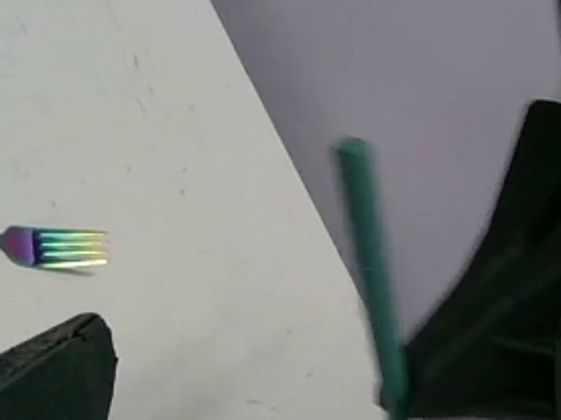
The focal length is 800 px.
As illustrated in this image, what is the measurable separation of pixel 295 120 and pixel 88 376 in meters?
0.692

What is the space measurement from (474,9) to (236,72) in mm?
228

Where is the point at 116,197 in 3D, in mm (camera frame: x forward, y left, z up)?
(537, 106, 7)

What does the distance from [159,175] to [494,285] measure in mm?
387

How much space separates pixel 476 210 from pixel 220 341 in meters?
0.320

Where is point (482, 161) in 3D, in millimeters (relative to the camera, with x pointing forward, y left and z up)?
(750, -194, 46)

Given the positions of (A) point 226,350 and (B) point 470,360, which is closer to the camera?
(B) point 470,360

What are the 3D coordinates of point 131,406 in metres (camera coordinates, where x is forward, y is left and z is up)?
(0.465, 0.085, -0.114)

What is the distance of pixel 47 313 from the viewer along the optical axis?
1.466 feet

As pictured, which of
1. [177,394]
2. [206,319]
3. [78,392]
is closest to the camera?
[78,392]

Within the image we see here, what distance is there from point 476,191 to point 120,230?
0.372m

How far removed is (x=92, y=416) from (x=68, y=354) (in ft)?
0.055

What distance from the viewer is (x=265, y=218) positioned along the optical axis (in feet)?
2.245

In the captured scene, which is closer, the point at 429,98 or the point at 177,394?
the point at 177,394

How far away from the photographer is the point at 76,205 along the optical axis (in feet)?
1.649

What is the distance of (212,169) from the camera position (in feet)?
2.129

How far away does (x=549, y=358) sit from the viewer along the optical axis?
243mm

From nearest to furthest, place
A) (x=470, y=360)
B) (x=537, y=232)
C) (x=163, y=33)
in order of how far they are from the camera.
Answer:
(x=470, y=360) → (x=537, y=232) → (x=163, y=33)

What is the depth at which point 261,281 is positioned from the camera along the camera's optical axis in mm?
635

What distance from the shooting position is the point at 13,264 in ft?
1.450

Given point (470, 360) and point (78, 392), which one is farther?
point (470, 360)

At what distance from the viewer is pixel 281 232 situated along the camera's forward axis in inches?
27.45

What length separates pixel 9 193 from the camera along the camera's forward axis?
1.515 feet
